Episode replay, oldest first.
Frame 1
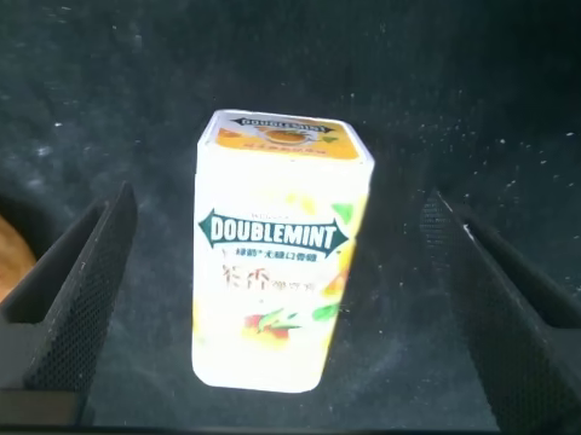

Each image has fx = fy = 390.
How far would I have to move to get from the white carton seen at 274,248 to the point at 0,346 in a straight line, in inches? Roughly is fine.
2
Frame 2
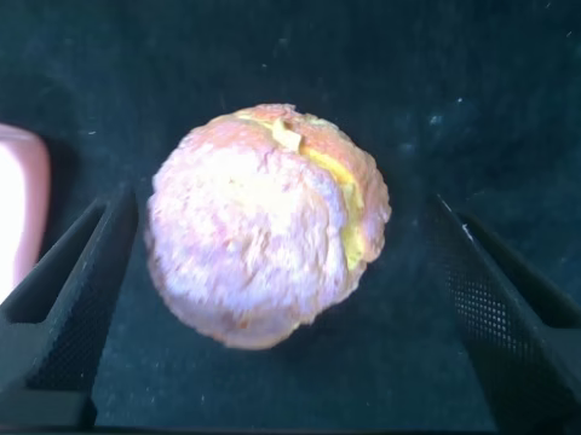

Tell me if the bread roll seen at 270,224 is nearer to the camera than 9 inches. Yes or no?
yes
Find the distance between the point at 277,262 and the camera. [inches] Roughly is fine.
4
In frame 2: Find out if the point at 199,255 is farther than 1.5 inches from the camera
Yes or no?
yes
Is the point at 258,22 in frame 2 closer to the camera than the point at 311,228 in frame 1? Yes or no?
no
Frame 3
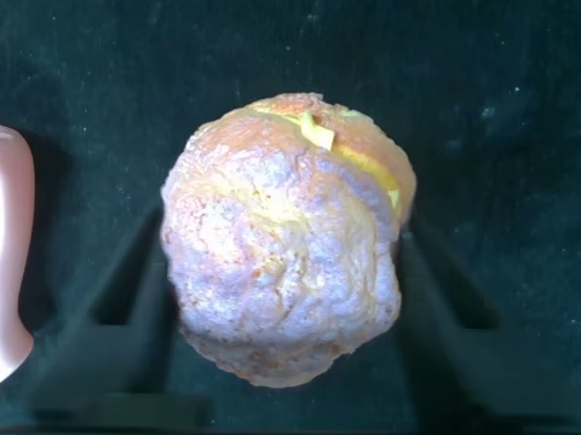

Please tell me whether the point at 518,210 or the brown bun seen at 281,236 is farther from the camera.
point at 518,210
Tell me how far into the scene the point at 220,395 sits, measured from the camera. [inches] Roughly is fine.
6
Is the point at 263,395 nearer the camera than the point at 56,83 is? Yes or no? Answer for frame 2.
no
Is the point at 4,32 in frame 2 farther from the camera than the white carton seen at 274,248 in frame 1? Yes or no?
yes
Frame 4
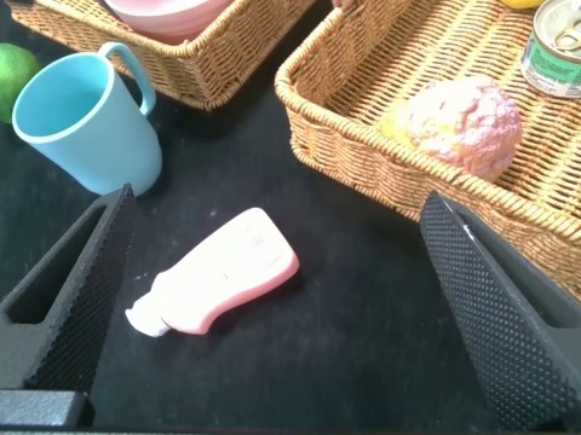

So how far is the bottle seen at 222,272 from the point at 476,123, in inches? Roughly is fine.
7
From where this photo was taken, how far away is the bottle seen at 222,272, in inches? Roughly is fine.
10
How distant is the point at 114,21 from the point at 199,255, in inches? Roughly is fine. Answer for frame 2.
3
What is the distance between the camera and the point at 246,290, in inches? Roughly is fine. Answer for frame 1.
4
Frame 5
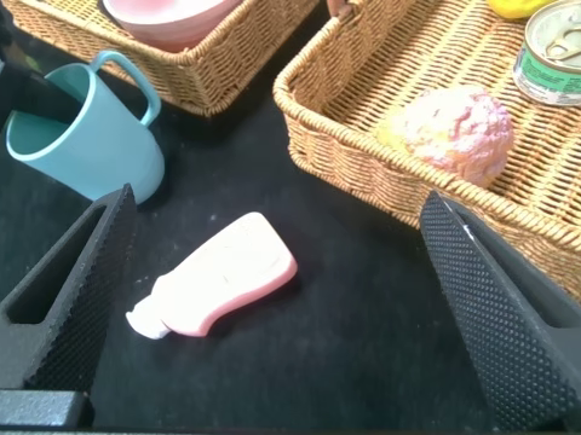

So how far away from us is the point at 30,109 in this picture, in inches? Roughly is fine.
10
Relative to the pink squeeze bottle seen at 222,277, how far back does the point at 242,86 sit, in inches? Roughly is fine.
4
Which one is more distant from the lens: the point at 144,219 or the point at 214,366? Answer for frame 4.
point at 144,219
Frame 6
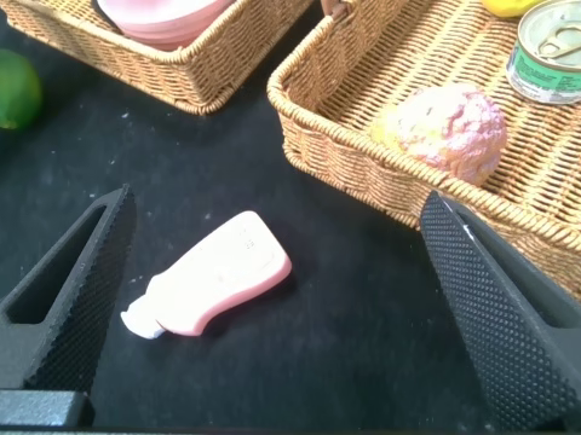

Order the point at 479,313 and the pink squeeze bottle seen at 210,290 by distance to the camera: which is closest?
point at 479,313
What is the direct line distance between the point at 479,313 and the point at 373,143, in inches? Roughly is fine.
6
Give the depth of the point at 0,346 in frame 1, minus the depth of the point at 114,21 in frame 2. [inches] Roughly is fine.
-2
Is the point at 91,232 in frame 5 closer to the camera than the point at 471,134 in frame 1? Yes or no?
yes
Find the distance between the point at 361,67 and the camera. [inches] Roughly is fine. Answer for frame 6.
13
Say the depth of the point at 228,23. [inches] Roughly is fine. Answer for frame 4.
12
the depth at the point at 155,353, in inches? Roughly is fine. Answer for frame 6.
10
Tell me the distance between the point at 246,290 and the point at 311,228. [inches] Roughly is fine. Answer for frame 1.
1
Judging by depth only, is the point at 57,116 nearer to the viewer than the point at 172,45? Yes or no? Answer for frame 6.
no
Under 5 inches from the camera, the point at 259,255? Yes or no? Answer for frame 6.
no
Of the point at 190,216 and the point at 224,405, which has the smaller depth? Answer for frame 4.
point at 224,405
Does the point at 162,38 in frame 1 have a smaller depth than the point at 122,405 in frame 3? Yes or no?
no
